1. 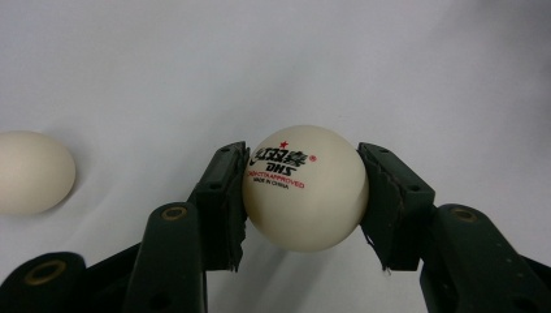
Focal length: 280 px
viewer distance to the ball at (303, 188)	67 mm
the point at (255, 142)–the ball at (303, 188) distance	97 mm
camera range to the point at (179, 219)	64 mm
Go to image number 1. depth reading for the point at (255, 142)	161 mm
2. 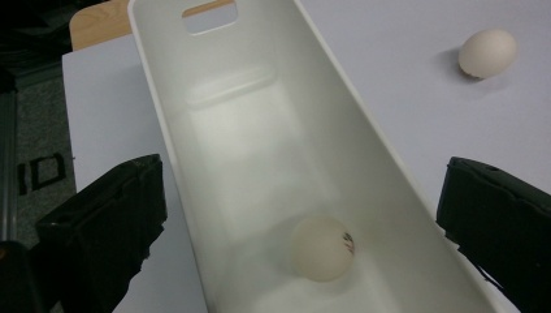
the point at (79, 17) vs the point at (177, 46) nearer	The point at (177, 46)
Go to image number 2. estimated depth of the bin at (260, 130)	238 mm
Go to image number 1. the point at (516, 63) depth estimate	178 mm
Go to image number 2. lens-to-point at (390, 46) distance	274 mm
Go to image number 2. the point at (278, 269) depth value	195 mm
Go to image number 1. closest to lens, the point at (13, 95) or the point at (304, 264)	The point at (304, 264)
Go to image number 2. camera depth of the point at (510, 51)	227 mm
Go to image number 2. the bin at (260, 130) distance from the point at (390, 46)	156 mm
